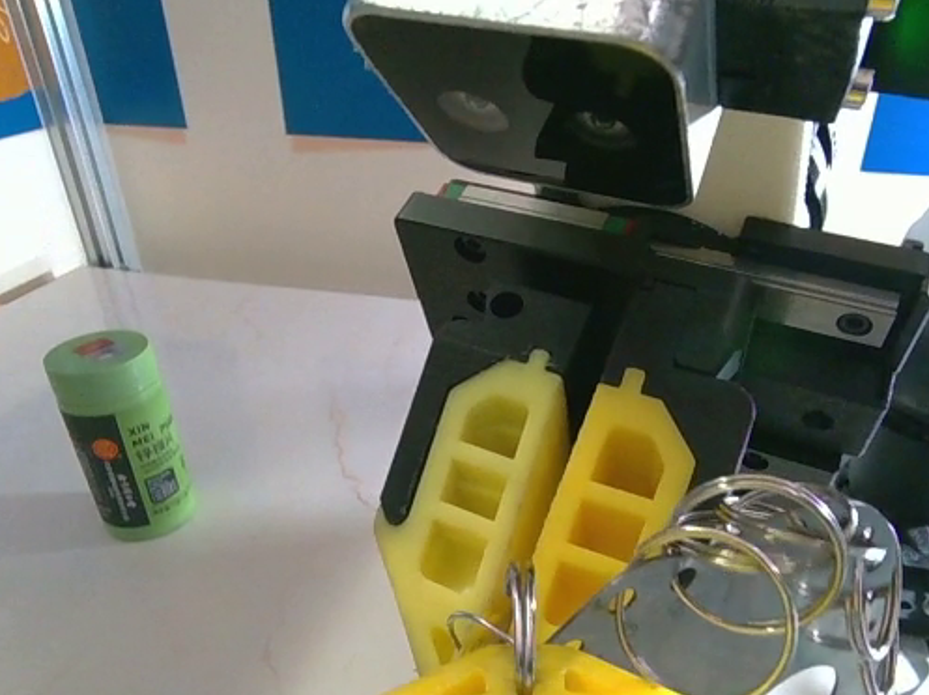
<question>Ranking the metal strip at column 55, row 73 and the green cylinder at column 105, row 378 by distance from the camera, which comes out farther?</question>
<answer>the metal strip</answer>
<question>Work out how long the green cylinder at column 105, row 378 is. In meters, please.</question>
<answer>0.113 meters</answer>
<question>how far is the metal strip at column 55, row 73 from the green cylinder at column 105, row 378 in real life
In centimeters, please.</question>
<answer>54.8 centimeters</answer>
